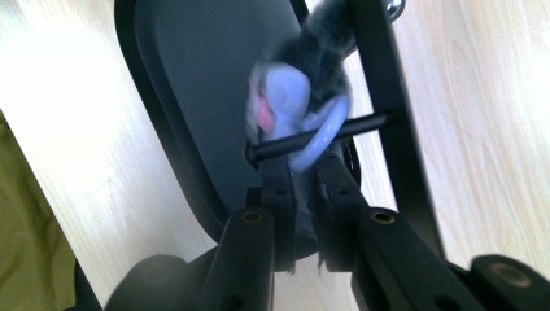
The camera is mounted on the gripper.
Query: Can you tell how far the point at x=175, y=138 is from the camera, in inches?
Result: 10.6 inches.
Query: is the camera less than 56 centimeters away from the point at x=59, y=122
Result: Yes.
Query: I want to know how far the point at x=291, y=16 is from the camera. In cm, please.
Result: 24.5 centimeters.
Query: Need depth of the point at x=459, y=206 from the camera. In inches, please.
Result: 10.8 inches.
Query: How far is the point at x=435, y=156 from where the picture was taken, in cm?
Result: 26.7 centimeters.
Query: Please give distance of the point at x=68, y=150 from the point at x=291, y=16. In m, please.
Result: 0.249 meters.
